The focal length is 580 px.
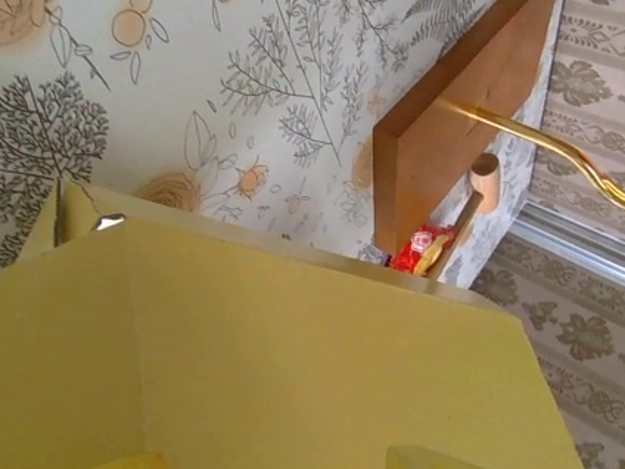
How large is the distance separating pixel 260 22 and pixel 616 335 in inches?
29.35

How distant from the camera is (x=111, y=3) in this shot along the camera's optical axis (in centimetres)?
17.1

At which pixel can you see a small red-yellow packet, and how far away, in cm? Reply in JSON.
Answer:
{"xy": [426, 244], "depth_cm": 47.5}

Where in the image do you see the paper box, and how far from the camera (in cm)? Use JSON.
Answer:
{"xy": [276, 354], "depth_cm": 13.5}

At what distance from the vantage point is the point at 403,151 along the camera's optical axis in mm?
356

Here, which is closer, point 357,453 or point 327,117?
point 357,453

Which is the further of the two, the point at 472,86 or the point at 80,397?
the point at 472,86

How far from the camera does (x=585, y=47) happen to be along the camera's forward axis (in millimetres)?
588

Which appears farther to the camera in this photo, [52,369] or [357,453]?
[357,453]

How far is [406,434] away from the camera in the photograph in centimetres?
15.8

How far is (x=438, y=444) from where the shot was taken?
166 mm

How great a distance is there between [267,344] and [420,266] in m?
0.36

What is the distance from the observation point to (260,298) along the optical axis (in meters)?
0.14

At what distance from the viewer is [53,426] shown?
0.11m

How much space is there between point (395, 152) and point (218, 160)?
0.457ft

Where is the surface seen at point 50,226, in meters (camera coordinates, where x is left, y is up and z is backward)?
(0.081, 0.003, -0.171)

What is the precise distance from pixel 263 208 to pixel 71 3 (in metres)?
0.15

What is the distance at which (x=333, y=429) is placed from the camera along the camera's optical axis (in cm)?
13.7

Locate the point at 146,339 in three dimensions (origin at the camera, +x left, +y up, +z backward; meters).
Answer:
(0.033, -0.021, -0.110)
